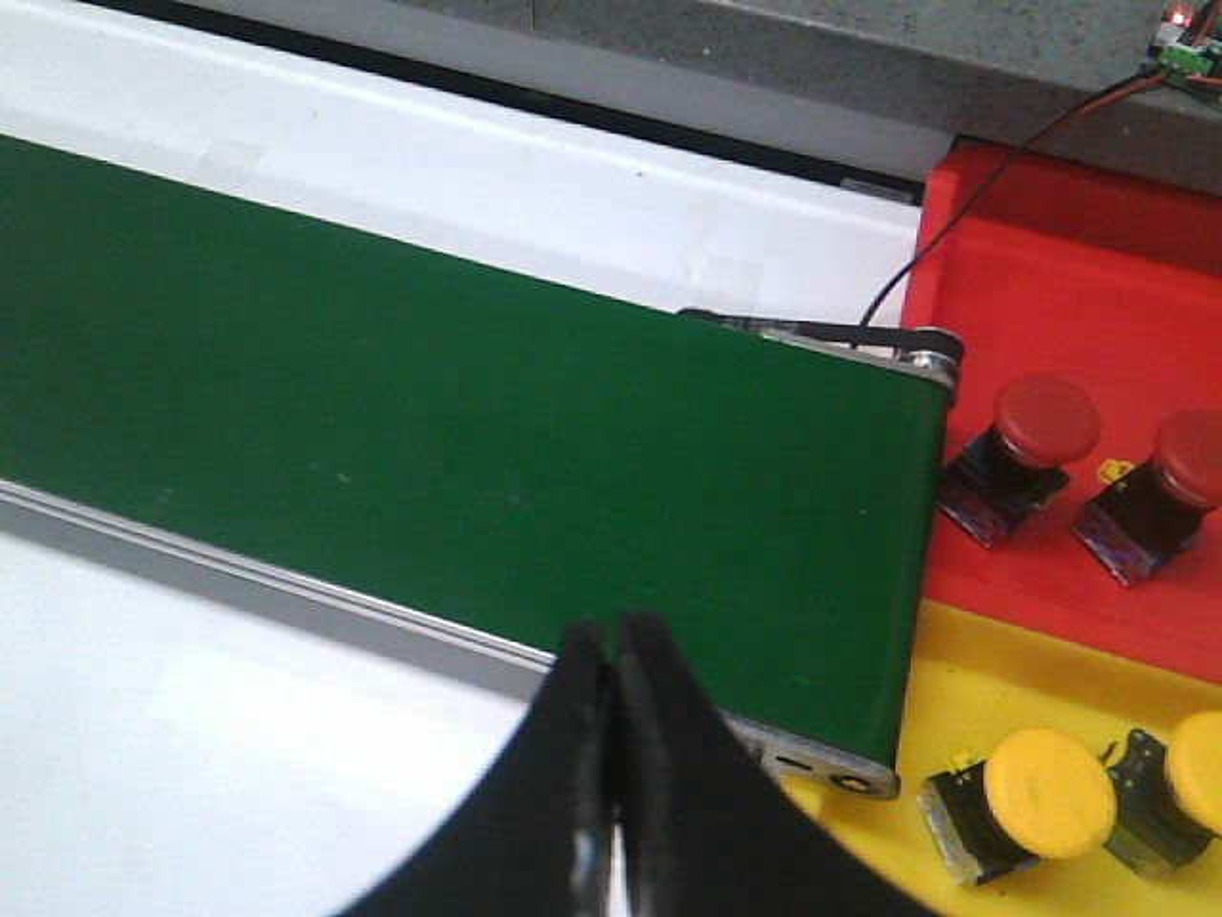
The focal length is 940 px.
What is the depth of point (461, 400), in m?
0.355
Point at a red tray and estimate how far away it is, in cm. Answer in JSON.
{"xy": [1079, 272], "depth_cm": 47.9}
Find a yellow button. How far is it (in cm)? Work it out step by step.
Position in the image: (1051, 793)
Edge pixels: (1016, 839), (1084, 749)
Apparent span = sqrt((1084 - 1016)^2 + (839 - 749)^2) = 113 px
Real span: about 3.5 cm
Depth = focal length * real span / apparent span = 940 * 3.5 / 113 = 29.1 cm
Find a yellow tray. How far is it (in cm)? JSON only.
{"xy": [990, 677], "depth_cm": 37.2}
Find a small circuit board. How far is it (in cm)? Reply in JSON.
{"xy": [1186, 46], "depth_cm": 40.7}
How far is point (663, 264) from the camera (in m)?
0.480
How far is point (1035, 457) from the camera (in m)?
0.342
